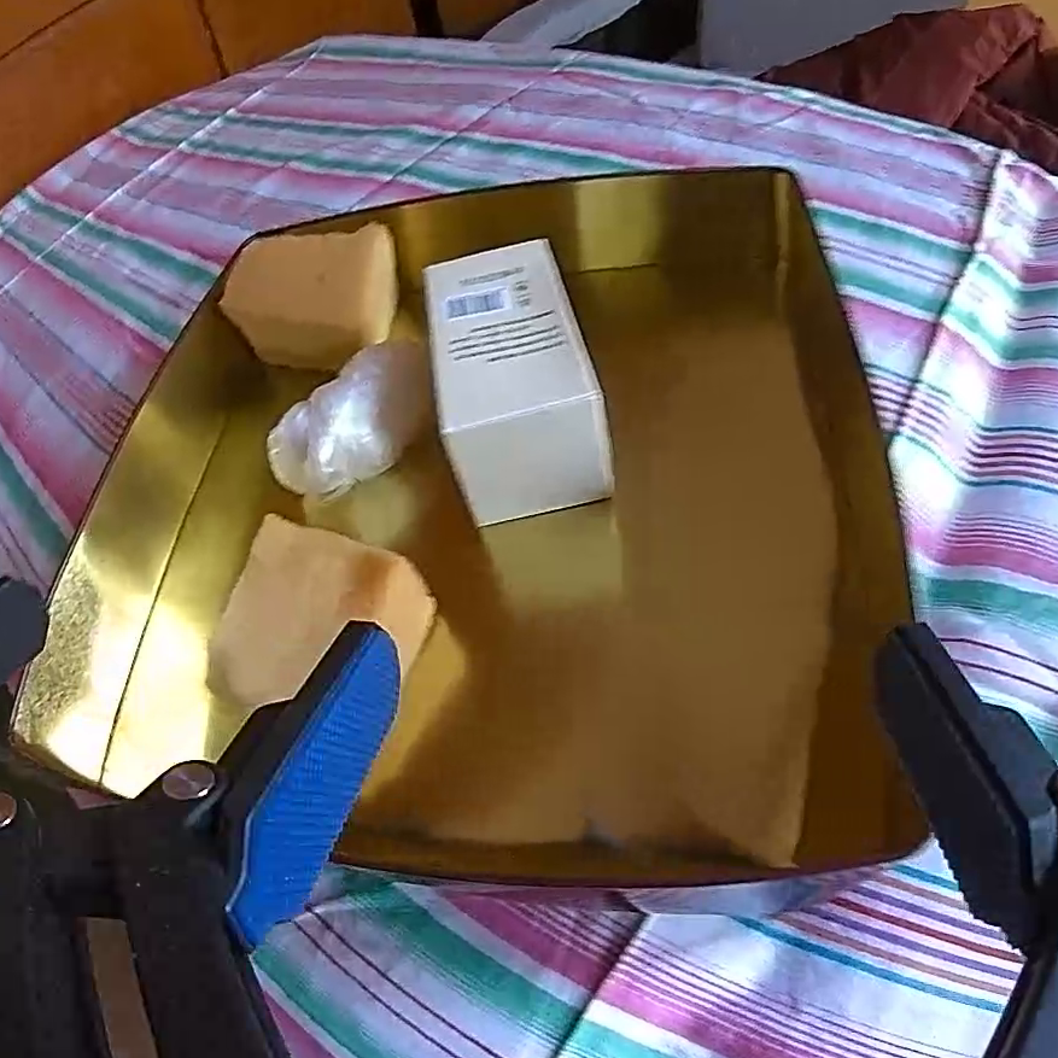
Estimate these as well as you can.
farther item, the white box at (520, 402) vs the sponge at (305, 298) - The sponge.
